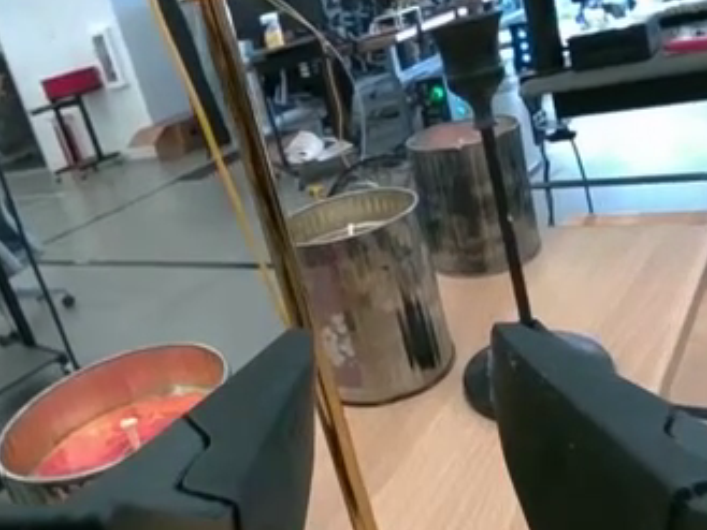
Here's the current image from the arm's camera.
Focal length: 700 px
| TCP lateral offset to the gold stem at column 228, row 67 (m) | left by 0.032 |
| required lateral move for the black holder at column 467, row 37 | right |
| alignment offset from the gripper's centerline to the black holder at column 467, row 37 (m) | right by 0.042 and up by 0.033 |
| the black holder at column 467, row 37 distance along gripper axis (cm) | 18.5 |
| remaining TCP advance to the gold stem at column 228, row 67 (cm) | 5.1 |
